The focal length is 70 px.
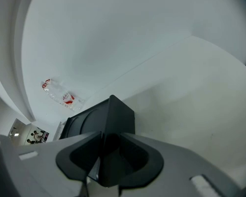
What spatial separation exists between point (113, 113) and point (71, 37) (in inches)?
12.24

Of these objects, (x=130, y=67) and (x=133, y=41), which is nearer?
(x=133, y=41)

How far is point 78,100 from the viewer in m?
0.44

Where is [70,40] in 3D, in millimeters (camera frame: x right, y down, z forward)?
(-193, -225, 194)

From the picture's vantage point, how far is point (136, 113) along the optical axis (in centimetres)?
18.3

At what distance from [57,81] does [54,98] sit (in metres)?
0.11

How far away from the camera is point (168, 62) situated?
0.659 ft

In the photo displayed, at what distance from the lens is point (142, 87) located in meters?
0.22

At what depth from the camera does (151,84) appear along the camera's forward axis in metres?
0.20

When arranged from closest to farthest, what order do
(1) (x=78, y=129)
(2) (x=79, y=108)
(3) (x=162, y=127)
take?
(3) (x=162, y=127) < (1) (x=78, y=129) < (2) (x=79, y=108)

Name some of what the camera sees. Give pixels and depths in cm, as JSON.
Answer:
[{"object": "box", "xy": [114, 108], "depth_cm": 13.7}]

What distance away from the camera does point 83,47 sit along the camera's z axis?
0.750ft

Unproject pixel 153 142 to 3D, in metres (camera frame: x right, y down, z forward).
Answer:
(0.033, 0.046, 0.073)

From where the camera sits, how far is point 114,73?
33.0cm

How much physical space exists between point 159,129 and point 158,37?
0.29m

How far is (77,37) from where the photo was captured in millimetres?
192

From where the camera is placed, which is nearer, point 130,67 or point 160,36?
point 160,36

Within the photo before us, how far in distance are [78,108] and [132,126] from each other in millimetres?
414
